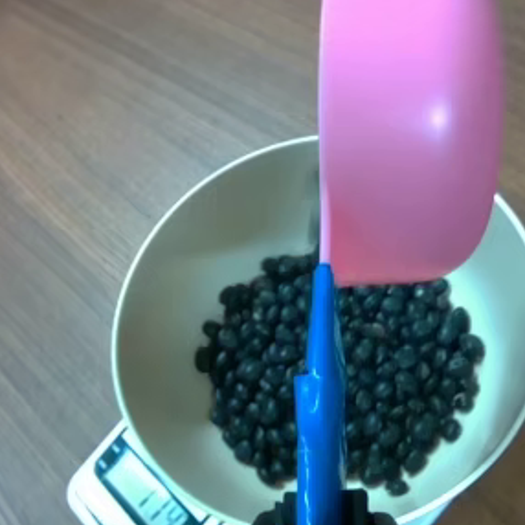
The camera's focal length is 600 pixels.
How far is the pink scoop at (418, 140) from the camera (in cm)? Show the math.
Physical size ≈ 3.5 cm
Endpoints: (320, 140), (500, 140)
Size in the image = 500 − 320 = 180 px
Distance = focal length × physical size / size in the image = 600 × 3.5 / 180 = 11.7 cm
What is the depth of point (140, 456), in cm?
30.5
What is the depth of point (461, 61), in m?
0.11
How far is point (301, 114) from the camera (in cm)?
40.3
